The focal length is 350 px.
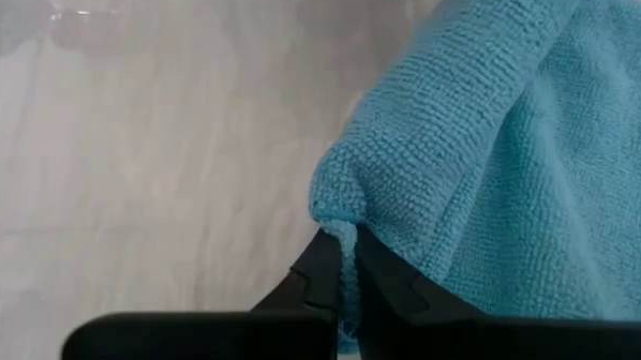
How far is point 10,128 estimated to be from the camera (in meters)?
0.159

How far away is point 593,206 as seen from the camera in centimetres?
13.6

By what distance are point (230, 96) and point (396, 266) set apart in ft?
0.373

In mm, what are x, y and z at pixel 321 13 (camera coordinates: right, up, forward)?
(0, 80, 166)

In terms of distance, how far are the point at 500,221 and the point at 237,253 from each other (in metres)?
0.101

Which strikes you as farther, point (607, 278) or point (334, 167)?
point (607, 278)

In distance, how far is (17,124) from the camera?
0.160 meters

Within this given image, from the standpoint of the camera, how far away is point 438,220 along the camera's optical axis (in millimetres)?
114

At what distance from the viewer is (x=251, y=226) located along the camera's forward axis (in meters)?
0.141

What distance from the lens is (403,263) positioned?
7.9 cm

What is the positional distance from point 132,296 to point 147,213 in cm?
3.3

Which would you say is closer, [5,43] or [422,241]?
[422,241]

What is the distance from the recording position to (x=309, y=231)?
0.456 ft

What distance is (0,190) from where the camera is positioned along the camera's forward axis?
15.1 cm

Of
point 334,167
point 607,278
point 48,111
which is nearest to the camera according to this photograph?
point 334,167

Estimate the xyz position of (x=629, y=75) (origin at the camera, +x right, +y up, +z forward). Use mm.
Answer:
(132, 45, 150)

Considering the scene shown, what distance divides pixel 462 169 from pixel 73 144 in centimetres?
16.5

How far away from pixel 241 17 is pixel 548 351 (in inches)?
6.91

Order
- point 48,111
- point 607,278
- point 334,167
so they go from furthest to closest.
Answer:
point 48,111 → point 607,278 → point 334,167

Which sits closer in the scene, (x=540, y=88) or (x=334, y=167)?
(x=334, y=167)

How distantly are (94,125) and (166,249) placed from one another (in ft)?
0.228

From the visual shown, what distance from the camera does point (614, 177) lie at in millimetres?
140

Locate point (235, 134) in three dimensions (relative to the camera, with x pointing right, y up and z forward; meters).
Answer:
(-0.038, 0.020, 0.152)
